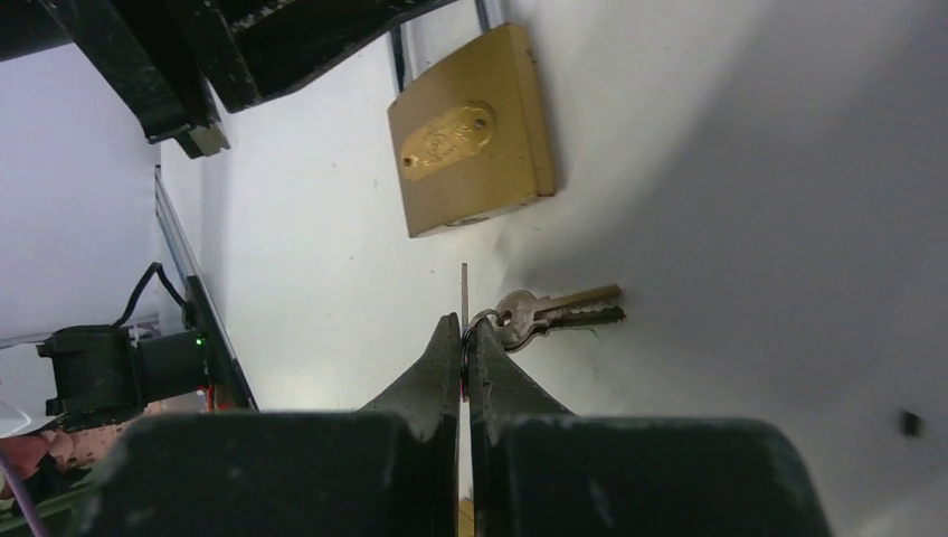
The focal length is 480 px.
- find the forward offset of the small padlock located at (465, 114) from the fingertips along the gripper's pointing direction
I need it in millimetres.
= 47
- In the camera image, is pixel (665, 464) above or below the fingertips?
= below
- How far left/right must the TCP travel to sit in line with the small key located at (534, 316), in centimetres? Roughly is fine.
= right: 2
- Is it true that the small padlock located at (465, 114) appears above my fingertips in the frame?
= yes
